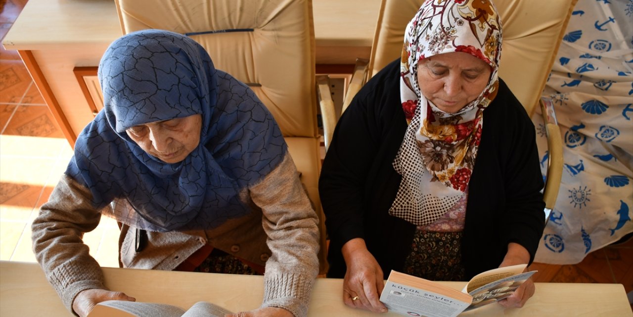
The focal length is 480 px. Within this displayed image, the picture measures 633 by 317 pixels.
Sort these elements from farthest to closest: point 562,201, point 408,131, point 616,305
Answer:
point 562,201 → point 408,131 → point 616,305

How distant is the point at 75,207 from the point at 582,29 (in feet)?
6.83

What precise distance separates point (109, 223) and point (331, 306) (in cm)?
152

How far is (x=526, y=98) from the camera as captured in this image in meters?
1.55

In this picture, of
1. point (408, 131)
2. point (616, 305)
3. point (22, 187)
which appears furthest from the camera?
point (22, 187)

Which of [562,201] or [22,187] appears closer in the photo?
[562,201]

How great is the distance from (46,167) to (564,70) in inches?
97.0

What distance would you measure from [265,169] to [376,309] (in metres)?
0.42

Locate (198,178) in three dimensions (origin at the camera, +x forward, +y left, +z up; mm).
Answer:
(1182, 288, -49)

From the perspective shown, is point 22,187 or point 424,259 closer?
point 424,259

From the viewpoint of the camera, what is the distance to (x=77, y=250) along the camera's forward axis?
3.75 ft

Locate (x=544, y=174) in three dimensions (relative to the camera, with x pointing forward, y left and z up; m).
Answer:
(2.10, -0.99, -0.07)

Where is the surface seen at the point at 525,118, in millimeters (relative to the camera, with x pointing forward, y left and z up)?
(1333, -575, 110)

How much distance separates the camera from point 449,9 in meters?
1.14

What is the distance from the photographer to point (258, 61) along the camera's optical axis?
1.50 m

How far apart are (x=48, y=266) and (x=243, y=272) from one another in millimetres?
529

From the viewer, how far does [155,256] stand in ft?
4.57

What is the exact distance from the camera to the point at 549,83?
2.05 m

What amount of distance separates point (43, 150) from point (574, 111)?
8.36ft

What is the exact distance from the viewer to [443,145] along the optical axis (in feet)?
4.38

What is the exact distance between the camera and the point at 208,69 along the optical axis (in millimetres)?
1124

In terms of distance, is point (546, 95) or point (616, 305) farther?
point (546, 95)

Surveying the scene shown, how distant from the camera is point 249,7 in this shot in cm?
140
